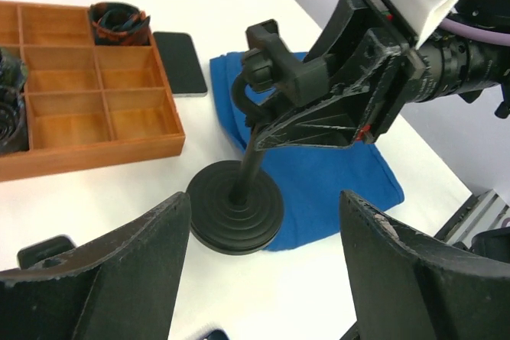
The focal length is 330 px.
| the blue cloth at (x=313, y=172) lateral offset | Right: 7.2 cm |
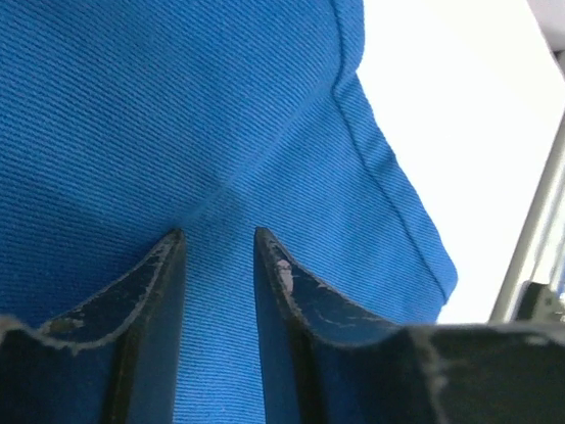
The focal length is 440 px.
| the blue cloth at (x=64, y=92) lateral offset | Left: 4.0 cm |
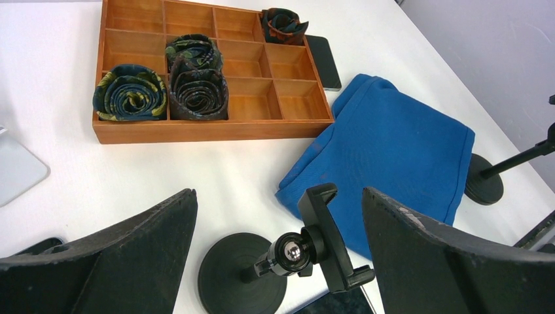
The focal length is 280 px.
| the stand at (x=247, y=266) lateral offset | Left: 4.1 cm |
